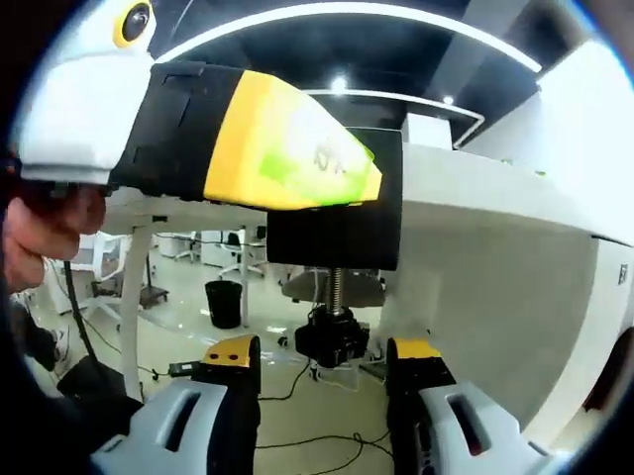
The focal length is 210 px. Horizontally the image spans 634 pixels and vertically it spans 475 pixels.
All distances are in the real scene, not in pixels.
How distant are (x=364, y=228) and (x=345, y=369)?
3.494 ft

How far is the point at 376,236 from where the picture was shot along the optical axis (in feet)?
0.224

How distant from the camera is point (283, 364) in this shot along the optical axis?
0.915 meters

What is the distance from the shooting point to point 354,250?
0.227 feet

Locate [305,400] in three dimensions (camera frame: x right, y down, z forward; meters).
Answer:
(-0.088, 0.673, 0.671)

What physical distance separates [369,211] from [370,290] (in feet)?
3.164

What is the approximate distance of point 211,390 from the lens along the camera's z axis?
5.1 cm

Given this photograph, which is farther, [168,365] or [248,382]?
[168,365]

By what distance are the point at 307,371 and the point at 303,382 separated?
3.38 inches

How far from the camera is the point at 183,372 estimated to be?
2.126 feet

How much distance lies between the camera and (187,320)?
1.186 meters

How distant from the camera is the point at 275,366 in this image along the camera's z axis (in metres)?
0.889

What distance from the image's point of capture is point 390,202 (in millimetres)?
67

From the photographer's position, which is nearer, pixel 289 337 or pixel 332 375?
pixel 332 375

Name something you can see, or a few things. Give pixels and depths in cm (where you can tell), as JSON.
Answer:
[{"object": "black clamp fixture", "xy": [335, 213], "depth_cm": 6.9}, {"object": "black knob", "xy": [332, 341]}, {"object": "black bin", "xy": [224, 302], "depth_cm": 121.1}, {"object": "threaded screw", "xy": [336, 287]}, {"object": "white desk", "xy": [495, 198]}]

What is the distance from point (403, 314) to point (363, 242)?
825mm

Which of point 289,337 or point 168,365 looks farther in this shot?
point 289,337

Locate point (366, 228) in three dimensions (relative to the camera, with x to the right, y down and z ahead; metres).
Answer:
(0.013, -0.003, 0.068)
